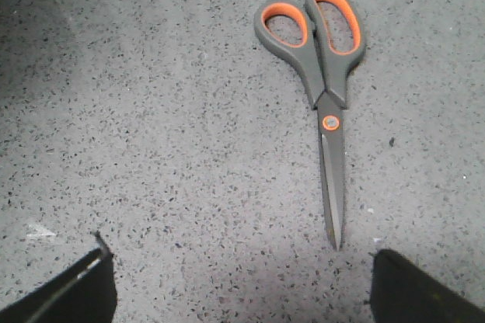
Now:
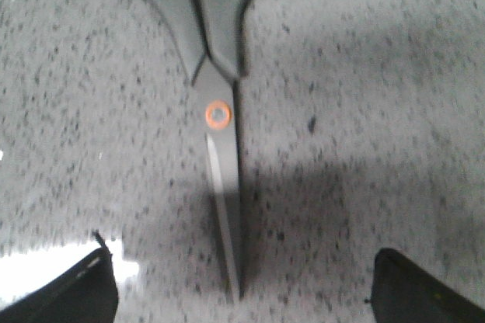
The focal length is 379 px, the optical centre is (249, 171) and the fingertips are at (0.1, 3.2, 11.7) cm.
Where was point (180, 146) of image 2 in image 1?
[300, 143]
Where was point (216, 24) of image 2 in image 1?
[333, 76]
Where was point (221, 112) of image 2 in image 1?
[333, 122]
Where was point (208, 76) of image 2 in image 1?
[326, 102]
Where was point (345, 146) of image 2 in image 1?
[415, 157]
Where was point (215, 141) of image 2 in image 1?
[327, 137]
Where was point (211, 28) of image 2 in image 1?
[329, 77]
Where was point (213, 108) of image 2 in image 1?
[327, 119]
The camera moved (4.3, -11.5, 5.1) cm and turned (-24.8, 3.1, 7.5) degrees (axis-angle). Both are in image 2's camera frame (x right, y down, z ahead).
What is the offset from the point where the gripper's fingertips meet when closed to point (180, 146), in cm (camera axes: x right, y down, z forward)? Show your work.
Same point in image 1: (300, 143)
Lens distortion: small
Without the rotation = (300, 143) rotated by (24.8, -3.1, -7.5) degrees = (268, -44)
Shift in y = -44 - 146 = -190 px
Pixels from centre = -44 - 171 = -215 px
Depth = (focal length × move down - pixels from centre × move ahead) / shift = (379 × (-11.5) - (-215) × 5.1) / (-190) = (-4358.5 - (-1096.5)) / (-190) = -3262 / (-190) = 17.2 cm
Right of the camera = (x - centre x) × depth / focal length = (180 - 249) × 17.2 / 379 = -3.1 cm
Down from the camera = (y - centre y) × depth / focal length = (146 - 171) × 17.2 / 379 = -1.1 cm
From the fingertips = (right, down, depth) - fingertips = (-3.1, -1.1, 17.2) - (0.1, 3.2, 11.7) = (-3.2, -4.3, 5.5) cm
Would closing now pinch that exact spot? no
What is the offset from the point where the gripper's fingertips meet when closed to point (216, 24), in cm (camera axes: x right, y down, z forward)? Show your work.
Same point in image 1: (333, 76)
Lens distortion: small
Without the rotation = (333, 76) rotated by (24.8, -3.1, -7.5) degrees = (301, -144)
Shift in y = -144 - 24 = -168 px
Pixels from centre = -144 - 171 = -315 px
Depth = (focal length × move down - pixels from centre × move ahead) / shift = (379 × (-11.5) - (-315) × 5.1) / (-168) = (-4358.5 - (-1606.5)) / (-168) = -2752 / (-168) = 16.4 cm
Right of the camera = (x - centre x) × depth / focal length = (216 - 249) × 16.4 / 379 = -1.4 cm
Down from the camera = (y - centre y) × depth / focal length = (24 - 171) × 16.4 / 379 = -6.4 cm
From the fingertips = (right, down, depth) - fingertips = (-1.4, -6.4, 16.4) - (0.1, 3.2, 11.7) = (-1.5, -9.6, 4.7) cm
Would closing now pinch that exact spot? no
